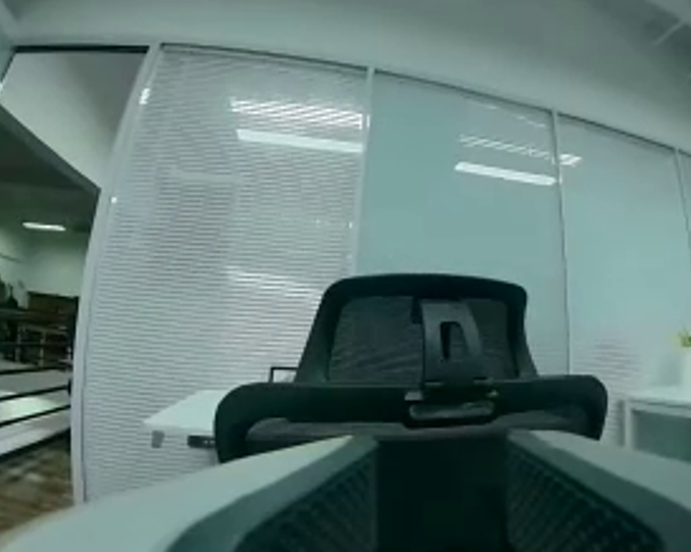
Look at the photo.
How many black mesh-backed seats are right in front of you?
There is one.
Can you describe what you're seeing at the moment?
I see a black office chair in front of glass partition walls, with parts of white tables on either side and an opening to another area on the left.
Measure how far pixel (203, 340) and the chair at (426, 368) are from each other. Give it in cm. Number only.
136
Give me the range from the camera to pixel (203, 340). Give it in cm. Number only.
155
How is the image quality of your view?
Soft and slightly blurry, with a greenish tint.
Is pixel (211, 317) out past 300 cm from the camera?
no
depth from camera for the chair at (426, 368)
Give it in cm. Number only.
38
